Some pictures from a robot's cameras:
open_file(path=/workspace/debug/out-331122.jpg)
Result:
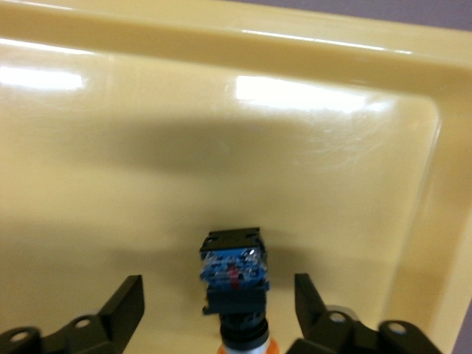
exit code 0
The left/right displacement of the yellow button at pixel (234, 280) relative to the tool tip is 1 cm right.
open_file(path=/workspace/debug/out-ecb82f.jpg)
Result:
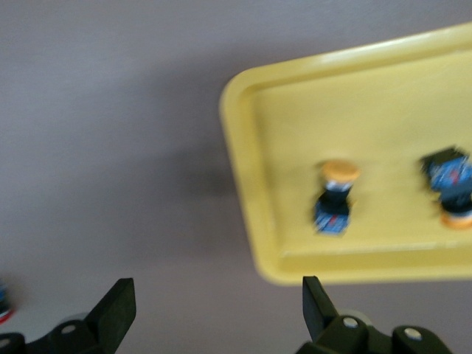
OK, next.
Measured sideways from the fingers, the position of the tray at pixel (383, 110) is 16 cm right.
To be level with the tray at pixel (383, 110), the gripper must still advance 13 cm.
